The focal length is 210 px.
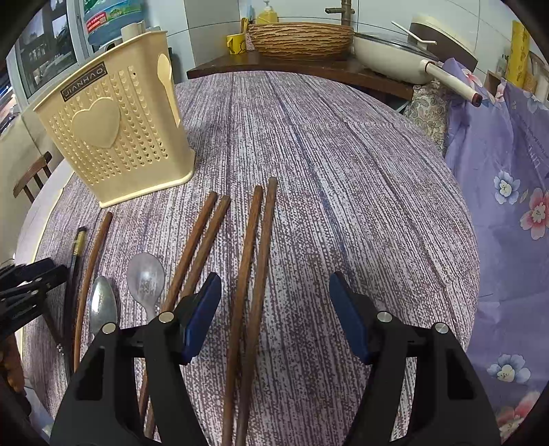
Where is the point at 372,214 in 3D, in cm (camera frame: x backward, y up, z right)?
(-17.0, 0.6, 8.4)

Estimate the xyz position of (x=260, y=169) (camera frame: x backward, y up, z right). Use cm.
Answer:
(-20.9, 5.2, -1.5)

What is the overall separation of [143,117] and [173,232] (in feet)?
0.34

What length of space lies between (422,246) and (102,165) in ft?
1.02

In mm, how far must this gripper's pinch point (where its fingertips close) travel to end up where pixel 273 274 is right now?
15

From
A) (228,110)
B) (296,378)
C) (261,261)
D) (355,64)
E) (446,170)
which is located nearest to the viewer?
(296,378)

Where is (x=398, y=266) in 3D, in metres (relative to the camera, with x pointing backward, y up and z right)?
(-0.141, -0.034, 0.095)

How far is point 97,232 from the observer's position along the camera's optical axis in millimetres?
173

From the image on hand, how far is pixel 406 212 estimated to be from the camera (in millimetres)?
169

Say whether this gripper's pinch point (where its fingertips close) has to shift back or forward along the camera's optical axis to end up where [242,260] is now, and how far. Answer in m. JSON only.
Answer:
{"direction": "forward", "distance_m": 0.021}

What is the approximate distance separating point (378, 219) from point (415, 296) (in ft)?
0.24

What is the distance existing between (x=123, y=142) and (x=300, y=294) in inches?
7.77

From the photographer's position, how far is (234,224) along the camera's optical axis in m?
0.17

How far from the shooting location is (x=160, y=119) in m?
0.14

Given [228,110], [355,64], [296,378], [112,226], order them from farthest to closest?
1. [355,64]
2. [228,110]
3. [112,226]
4. [296,378]

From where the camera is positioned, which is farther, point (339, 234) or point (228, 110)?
point (228, 110)

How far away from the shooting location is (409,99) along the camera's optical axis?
440 millimetres

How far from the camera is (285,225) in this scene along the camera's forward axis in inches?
6.62

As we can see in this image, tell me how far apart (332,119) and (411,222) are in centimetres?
18.9

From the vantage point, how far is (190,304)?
3.39 inches

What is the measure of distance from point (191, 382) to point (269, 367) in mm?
53

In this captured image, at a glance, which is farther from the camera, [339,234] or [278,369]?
[339,234]

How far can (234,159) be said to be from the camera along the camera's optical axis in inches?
8.72

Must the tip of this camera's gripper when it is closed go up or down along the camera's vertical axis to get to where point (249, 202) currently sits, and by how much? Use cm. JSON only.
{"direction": "up", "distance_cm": 5.3}

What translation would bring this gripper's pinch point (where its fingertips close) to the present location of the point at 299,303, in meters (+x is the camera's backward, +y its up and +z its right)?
(-0.002, -0.017, 0.015)

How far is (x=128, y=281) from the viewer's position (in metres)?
0.14
